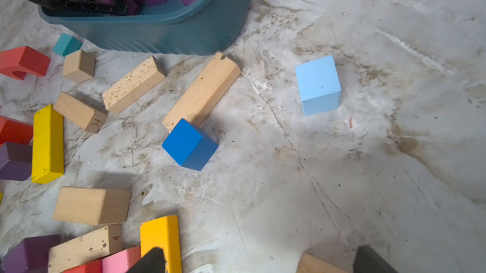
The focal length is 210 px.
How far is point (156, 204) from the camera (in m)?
0.20
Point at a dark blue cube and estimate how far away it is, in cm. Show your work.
Position in the image: (188, 144)
Edges: (170, 132), (208, 160)
Span in the image = √((208 - 170)² + (160 - 132)²) = 47 px
Actual span ≈ 4.0 cm
Distance from the camera = focal length × actual span / span in the image = 210 × 4.0 / 47 = 17.9 cm
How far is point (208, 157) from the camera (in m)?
0.19
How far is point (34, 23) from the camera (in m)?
0.36
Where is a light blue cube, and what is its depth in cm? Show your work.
Position in the image: (319, 85)
Edges: (299, 90), (338, 80)
Span in the image = √((338 - 299)² + (90 - 80)²) = 40 px
Actual span ≈ 2.9 cm
Distance from the camera = focal length × actual span / span in the image = 210 × 2.9 / 40 = 15.2 cm
